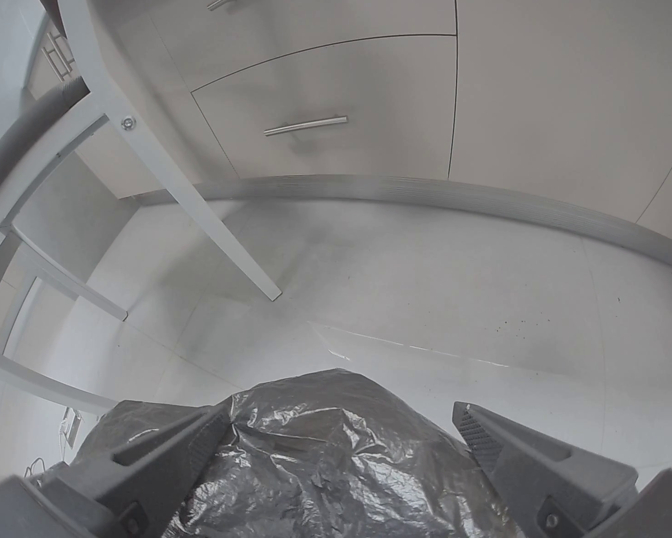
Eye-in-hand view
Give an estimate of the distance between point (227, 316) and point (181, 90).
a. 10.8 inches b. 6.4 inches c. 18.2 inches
c.
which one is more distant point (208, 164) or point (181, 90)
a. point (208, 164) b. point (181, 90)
a.
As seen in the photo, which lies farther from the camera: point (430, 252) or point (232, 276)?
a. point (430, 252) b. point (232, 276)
b.
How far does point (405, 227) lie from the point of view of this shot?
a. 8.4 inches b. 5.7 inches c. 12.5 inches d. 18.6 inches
d.
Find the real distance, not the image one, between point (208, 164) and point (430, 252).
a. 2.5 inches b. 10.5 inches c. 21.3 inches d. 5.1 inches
c.
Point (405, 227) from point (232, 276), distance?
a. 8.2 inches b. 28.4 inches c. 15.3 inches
c.
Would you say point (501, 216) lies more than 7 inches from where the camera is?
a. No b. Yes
b.
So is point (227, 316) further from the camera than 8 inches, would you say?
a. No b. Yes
b.
